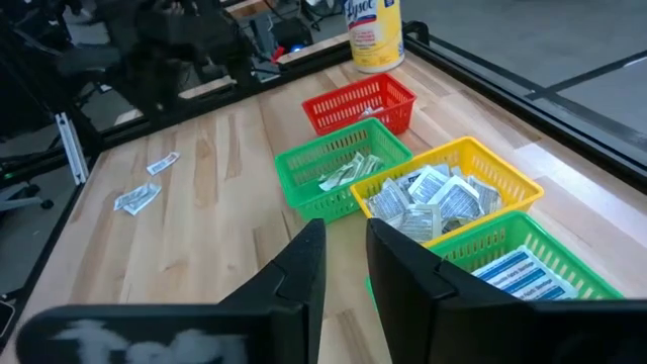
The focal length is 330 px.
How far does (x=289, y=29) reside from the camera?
6.685 feet

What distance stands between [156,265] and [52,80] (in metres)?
0.456

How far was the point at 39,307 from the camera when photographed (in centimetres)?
41.5

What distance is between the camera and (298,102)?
0.649 m

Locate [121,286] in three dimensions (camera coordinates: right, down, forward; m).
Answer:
(-0.251, 0.134, 0.407)

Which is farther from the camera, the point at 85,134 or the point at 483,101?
the point at 85,134

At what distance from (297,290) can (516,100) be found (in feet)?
1.654

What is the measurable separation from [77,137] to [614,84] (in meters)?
2.273

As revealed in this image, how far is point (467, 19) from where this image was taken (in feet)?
8.963

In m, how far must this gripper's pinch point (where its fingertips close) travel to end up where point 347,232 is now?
0.271

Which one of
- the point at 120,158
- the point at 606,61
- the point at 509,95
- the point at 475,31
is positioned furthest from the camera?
the point at 475,31

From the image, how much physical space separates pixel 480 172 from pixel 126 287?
0.440m

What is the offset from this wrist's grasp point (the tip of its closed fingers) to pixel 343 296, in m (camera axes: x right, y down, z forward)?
(0.010, 0.095, 0.211)

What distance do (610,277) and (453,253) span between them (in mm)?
133

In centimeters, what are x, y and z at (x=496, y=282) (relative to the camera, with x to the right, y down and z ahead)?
(14.2, 8.3, 26.5)

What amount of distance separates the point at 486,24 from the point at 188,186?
2823 mm

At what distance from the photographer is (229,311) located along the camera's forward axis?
34 millimetres

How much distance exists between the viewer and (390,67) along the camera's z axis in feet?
2.133

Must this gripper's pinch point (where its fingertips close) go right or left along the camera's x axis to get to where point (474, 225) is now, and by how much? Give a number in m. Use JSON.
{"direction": "right", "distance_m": 0.117}

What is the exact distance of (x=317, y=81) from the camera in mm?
695

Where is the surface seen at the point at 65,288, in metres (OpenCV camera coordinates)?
(-0.340, 0.144, 0.429)

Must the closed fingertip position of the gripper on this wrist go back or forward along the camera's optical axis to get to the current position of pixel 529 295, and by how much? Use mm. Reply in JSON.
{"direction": "forward", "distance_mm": 142}

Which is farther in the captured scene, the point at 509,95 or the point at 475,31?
the point at 475,31

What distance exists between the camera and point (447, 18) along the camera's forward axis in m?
2.865

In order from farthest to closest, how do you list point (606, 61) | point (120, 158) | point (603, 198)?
point (606, 61)
point (120, 158)
point (603, 198)

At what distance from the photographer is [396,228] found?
0.313 m

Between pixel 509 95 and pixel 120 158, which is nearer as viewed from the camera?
pixel 509 95
